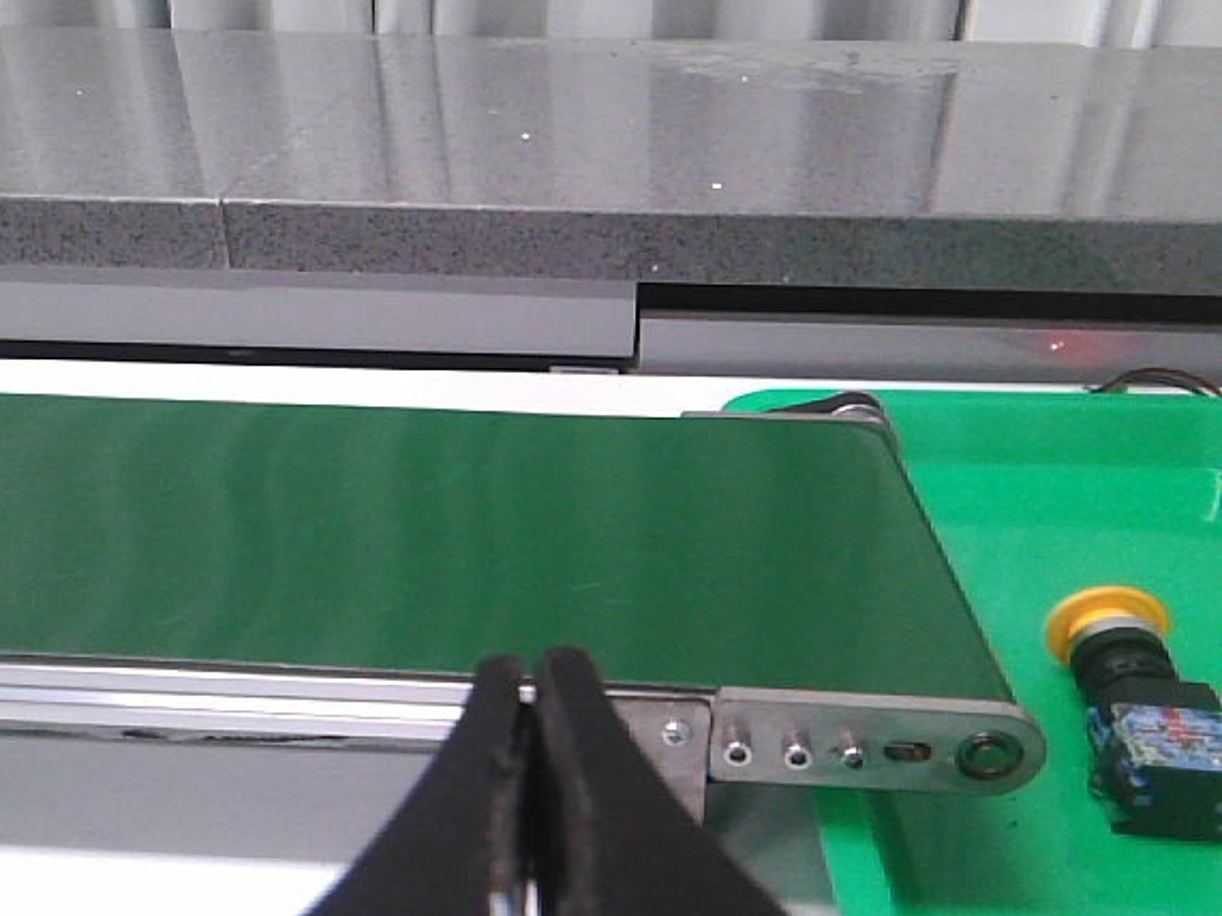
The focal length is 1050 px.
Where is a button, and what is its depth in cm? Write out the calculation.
Pixel: (1133, 677)
Endpoints: (1108, 586), (1182, 839)
Size in the image = sqrt((1182 - 1108)^2 + (839 - 586)^2) = 264 px
Physical size: about 8.6 cm
Depth = focal length * physical size / size in the image = 1050 * 8.6 / 264 = 34.2 cm
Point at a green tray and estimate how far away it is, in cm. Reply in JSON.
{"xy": [964, 902], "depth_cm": 29.1}
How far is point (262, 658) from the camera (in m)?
0.28
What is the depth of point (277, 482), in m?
0.35
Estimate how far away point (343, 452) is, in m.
0.37
